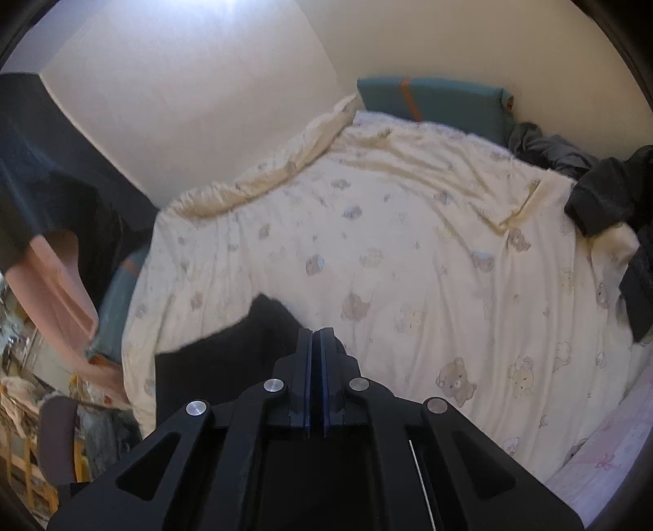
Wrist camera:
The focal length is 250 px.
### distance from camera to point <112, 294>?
That's 69.3cm.

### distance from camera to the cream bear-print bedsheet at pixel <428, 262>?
That's 45.5cm.

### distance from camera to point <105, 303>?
That's 64.8cm.

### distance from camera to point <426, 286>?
That's 42.5cm.

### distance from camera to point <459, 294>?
That's 38.2cm.

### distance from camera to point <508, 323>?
That's 30.2cm.

